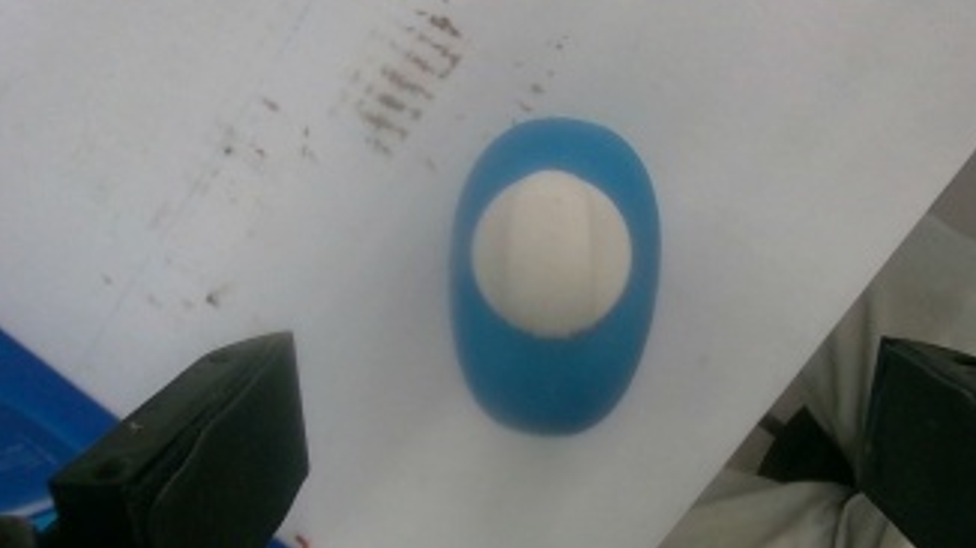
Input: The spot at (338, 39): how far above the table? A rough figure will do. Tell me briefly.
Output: Relative to the table, the height of the spot at (338, 39) is 0.00 m.
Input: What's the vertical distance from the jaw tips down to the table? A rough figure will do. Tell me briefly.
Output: The fingertips are 0.21 m off the table.
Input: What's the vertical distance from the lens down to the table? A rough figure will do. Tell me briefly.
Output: The lens's height over the table is 0.32 m.
